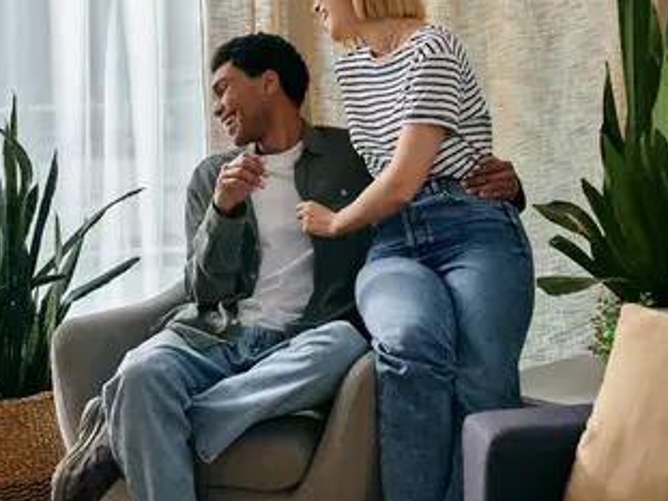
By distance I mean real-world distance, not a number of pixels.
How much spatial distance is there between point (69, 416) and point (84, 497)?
10.5 inches

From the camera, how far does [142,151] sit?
162 inches

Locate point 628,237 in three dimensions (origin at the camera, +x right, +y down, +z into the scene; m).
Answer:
(0.61, -0.03, 3.19)

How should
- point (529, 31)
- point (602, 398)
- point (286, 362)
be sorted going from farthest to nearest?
point (529, 31), point (286, 362), point (602, 398)

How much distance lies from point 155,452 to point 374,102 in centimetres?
88

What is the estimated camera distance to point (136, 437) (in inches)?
114

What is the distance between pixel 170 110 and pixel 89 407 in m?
1.24

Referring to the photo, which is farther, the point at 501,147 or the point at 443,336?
the point at 501,147

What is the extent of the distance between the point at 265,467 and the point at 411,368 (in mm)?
351

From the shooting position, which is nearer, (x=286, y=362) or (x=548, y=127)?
(x=286, y=362)

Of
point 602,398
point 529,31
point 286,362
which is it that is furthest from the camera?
point 529,31

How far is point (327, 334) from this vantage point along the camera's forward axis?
9.84 feet

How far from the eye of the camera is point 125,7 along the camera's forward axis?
13.3 ft

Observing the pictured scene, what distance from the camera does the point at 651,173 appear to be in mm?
3146

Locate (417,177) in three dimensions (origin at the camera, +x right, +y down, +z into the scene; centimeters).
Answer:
(16, -14, 302)

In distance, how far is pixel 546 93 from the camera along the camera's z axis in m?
4.09

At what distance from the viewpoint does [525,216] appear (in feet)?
13.4

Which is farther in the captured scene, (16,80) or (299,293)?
(16,80)

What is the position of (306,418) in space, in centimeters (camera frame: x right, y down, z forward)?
(-5, 32, 294)

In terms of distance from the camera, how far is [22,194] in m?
3.57

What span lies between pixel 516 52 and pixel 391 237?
1.07 meters

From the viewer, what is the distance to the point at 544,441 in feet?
8.22

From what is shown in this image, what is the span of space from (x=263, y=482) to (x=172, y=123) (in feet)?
4.88
